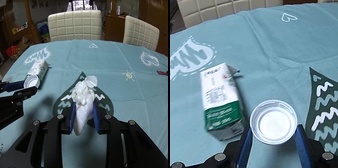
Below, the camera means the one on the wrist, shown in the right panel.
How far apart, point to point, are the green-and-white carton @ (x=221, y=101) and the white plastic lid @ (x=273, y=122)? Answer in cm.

About 7.9 cm, straight-line.

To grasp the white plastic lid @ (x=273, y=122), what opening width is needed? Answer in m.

It's about 0.041 m across.

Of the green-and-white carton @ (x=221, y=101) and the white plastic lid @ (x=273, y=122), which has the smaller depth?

the white plastic lid

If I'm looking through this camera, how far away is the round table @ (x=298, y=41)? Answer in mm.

296 mm, roughly.

